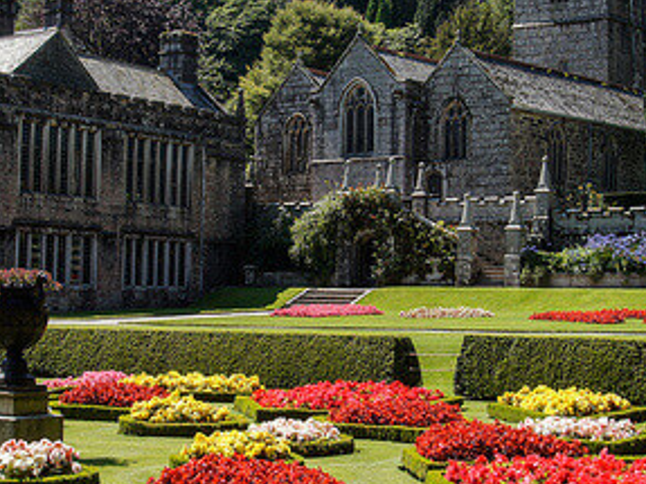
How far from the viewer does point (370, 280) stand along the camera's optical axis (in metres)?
47.7

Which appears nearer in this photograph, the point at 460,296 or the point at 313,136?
the point at 460,296

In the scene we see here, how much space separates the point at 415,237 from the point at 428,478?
114 ft

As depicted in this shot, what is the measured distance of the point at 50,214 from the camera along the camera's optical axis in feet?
135

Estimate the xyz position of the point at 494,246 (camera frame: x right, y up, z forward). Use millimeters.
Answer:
(6737, -173, 45481)

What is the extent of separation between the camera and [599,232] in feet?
141

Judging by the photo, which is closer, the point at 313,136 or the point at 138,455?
the point at 138,455

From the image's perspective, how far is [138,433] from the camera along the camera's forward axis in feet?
53.5

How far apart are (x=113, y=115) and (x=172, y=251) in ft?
20.1

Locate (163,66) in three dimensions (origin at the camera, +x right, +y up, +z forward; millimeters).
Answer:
(-7373, 8096, 52809)

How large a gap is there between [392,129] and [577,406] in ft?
137

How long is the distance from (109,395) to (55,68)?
88.6 feet

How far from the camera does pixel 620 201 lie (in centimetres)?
5460

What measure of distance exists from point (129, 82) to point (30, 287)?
3562 cm

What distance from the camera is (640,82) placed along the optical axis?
254ft

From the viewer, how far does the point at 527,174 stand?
56.0 metres

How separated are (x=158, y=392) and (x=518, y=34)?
213ft

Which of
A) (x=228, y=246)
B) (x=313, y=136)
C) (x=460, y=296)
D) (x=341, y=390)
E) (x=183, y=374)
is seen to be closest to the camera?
(x=341, y=390)

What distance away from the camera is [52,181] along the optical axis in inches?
1637

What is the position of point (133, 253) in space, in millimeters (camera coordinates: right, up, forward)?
(-7324, -432, 44375)

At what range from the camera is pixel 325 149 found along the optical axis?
197ft

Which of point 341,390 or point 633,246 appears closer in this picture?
point 341,390

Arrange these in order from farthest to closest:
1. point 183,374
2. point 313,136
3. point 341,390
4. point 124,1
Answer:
point 124,1, point 313,136, point 183,374, point 341,390
